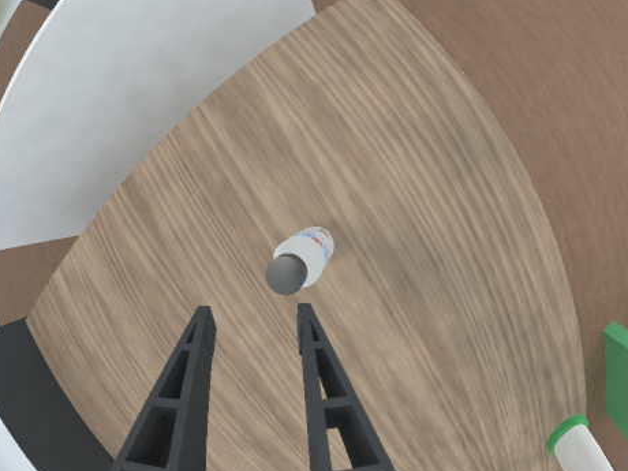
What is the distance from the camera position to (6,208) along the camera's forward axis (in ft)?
1.486

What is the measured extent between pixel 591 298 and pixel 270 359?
1.574 m

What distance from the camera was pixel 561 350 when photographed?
0.302m

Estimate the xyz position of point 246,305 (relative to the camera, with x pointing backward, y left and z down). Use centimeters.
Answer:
(-37.2, 8.9, 9.3)

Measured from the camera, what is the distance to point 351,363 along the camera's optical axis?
0.358 meters

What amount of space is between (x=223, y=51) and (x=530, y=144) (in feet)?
3.908

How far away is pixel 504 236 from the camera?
0.996 ft

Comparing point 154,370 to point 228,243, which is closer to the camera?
point 228,243

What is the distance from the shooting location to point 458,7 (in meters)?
0.903

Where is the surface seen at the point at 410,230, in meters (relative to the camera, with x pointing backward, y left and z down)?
(-0.324, -0.111, -0.006)

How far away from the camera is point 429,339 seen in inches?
13.23

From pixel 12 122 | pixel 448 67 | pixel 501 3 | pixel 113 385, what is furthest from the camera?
pixel 501 3

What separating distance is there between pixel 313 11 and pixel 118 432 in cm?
124.1

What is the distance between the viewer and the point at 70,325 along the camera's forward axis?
467 millimetres

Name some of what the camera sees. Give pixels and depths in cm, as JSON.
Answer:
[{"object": "bottle", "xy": [292, 268], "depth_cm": 21.0}]

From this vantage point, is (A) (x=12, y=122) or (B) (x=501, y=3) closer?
(A) (x=12, y=122)

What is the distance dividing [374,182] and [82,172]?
31.16 inches

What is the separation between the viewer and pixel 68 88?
367 mm
